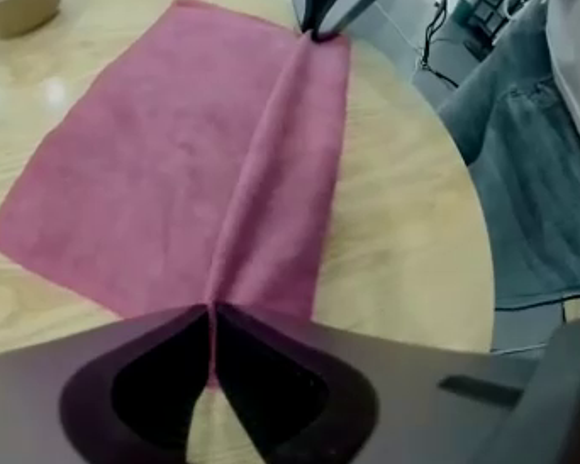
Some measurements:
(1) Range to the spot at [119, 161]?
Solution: ~119mm
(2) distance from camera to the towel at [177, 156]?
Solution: ~133mm
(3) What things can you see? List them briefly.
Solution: Pink cloth, round wooden table, two grippers, part of a bowl, a person's jeans, cables.
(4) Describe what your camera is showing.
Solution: My gripper pinches one edge of a pink cloth on a round, light wooden table while another gripper holds the far edge, with a fold running between them and a person in jeans at the right.
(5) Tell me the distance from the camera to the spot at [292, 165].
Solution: ~159mm
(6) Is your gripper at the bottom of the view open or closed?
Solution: It is closed, with its fingertips pinched together on the cloth.
